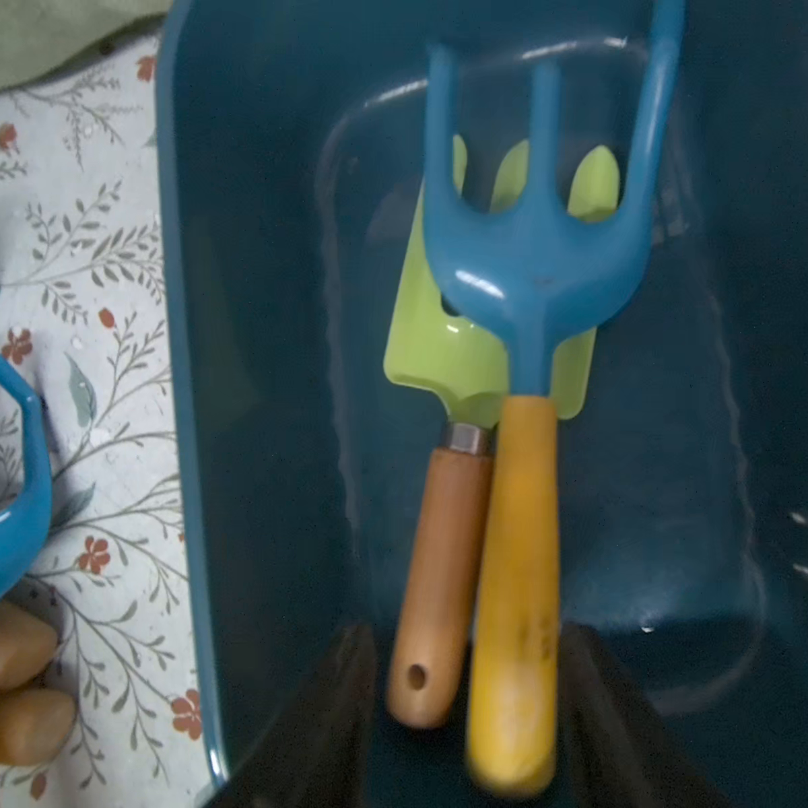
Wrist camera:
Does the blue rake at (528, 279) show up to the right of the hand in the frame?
Yes.
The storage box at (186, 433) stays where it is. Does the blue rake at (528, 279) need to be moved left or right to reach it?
left
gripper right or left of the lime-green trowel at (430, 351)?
right
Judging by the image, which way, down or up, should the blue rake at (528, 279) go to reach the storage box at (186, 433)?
down
